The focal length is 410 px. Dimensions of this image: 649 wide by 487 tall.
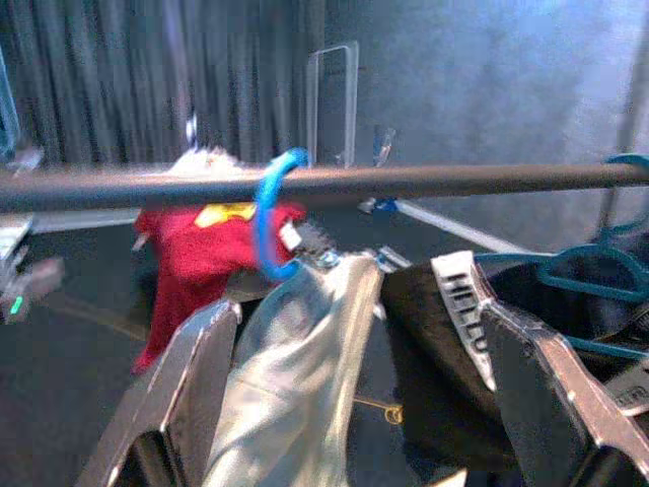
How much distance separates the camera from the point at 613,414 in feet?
0.225

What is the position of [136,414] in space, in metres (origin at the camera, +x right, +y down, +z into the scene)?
(-0.032, 0.028, 0.068)

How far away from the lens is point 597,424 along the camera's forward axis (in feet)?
0.219

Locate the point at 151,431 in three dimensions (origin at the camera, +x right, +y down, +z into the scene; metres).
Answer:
(-0.028, 0.030, 0.066)

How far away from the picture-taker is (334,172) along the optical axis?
0.683ft

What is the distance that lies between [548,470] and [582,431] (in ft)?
0.051

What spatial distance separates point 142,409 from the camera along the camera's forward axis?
0.227 ft

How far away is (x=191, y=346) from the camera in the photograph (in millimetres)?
82

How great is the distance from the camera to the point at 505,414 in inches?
3.76

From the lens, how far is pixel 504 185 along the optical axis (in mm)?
263

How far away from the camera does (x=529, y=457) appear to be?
0.083 m

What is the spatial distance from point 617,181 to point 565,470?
0.305 m

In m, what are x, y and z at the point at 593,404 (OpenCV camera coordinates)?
(0.045, 0.027, 0.070)

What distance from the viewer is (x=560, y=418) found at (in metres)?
0.072
